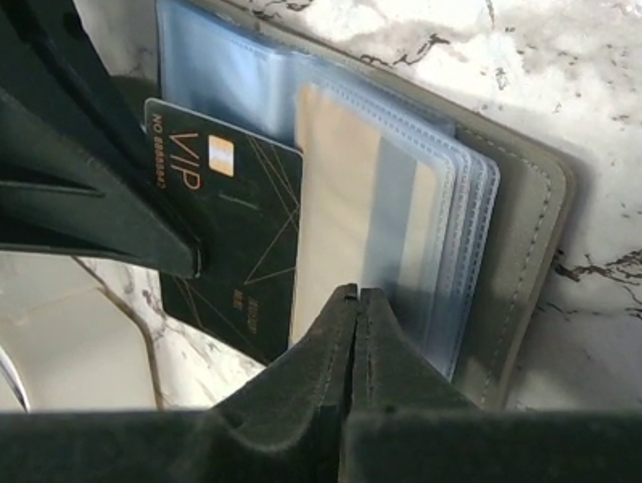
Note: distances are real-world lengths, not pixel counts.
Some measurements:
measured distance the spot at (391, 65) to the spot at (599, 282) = 0.07m
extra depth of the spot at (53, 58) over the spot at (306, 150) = 0.03m
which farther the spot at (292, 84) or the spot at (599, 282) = The spot at (292, 84)
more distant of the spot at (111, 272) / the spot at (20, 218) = The spot at (111, 272)
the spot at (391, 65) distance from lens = 0.14m
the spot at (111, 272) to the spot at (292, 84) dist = 0.23m
